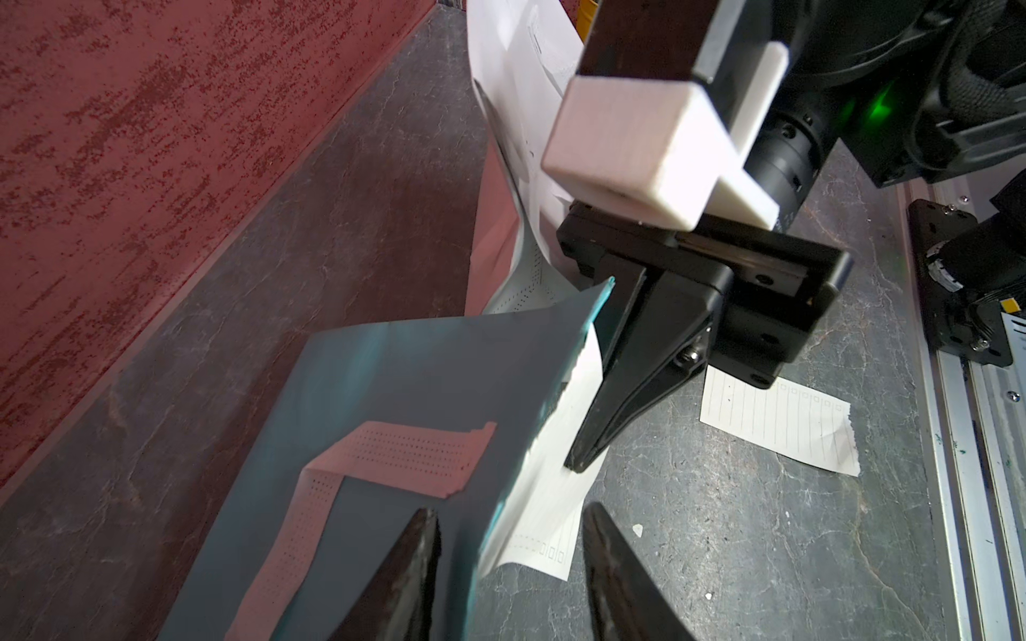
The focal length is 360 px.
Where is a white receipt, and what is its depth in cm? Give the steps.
Pixel: (789, 417)
Endpoints: (772, 450), (795, 383)
Apparent span = √((795 - 772)² + (450 - 383)²) = 71 px
Real span ≈ 7.0 cm
Distance = focal length · real span / apparent span = 360 · 7.0 / 71 = 35.5 cm
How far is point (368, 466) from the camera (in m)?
0.172
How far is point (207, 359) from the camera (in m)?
0.336
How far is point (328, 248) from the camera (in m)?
0.393
